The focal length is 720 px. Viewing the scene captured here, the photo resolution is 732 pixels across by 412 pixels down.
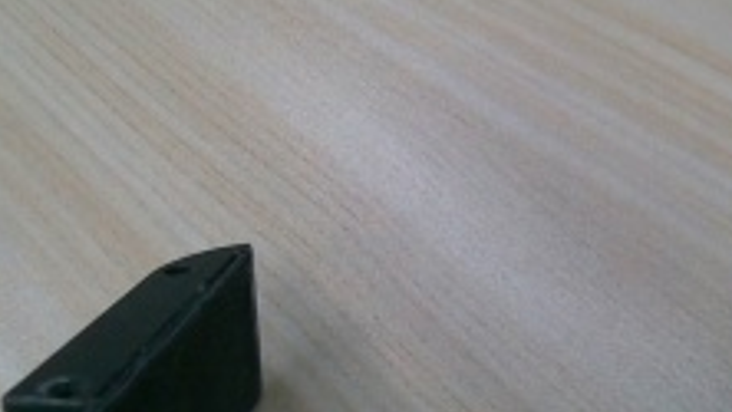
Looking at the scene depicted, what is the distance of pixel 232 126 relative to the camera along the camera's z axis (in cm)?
13.2

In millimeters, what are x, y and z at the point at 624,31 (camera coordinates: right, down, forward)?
(49, -33, 132)

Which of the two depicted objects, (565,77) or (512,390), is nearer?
(512,390)

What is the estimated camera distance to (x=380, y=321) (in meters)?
0.11

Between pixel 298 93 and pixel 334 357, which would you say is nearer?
pixel 334 357

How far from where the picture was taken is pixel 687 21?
0.13 m

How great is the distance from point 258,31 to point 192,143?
27mm

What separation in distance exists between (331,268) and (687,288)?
0.06 metres

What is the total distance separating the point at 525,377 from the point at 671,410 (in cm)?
2.1

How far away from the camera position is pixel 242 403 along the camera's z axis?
9.9cm

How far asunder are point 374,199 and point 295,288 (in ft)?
0.06

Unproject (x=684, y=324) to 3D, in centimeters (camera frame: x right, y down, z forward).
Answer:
(4.8, 1.8, 10.2)

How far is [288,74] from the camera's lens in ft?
0.45

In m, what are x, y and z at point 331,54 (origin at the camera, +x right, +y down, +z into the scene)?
(-0.006, -0.028, 0.137)

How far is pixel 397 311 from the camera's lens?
0.11 metres

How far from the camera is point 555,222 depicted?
113mm

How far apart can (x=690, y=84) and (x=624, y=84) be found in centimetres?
1.2

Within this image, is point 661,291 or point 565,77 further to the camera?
point 565,77

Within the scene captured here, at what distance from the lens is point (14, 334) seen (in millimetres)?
117

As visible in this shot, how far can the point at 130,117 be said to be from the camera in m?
0.14

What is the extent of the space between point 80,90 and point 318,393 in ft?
0.24
